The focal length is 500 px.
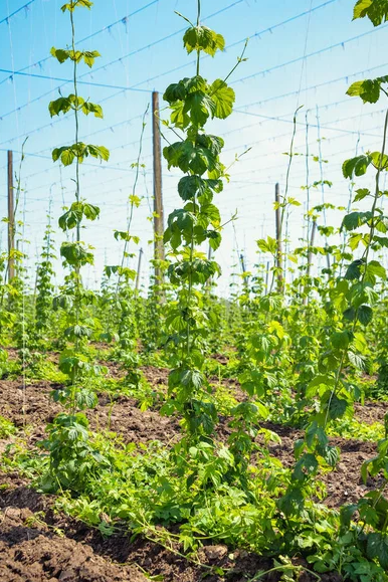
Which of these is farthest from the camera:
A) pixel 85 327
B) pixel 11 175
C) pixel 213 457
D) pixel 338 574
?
pixel 11 175

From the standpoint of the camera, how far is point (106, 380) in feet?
22.1

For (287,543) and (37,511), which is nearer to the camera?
(287,543)

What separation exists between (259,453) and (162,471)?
1.11 metres

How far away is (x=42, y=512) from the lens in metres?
3.15

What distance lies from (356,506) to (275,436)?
70 centimetres

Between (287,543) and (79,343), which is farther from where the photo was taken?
(79,343)

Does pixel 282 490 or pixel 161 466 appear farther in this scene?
pixel 161 466

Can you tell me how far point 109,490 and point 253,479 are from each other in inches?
38.7

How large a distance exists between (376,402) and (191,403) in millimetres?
4410

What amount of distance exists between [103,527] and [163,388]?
12.1 feet

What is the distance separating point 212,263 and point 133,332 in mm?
6193

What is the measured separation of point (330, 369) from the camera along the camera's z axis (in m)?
2.63

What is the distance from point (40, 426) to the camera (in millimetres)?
4793

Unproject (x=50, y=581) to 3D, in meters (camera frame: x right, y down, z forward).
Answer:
(-0.70, 1.43, 2.47)

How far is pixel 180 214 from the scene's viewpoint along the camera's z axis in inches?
109

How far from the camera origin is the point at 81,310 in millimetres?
3835

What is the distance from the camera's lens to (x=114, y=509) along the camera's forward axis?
3047mm

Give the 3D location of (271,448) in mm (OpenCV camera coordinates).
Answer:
(705, 1427, 4542)

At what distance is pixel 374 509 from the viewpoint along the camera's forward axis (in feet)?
7.77

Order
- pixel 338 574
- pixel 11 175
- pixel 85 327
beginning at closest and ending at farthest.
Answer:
pixel 338 574
pixel 85 327
pixel 11 175

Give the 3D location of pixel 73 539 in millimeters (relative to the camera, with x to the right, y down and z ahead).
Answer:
(-707, 1462, 2957)

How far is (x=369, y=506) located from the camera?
8.10ft
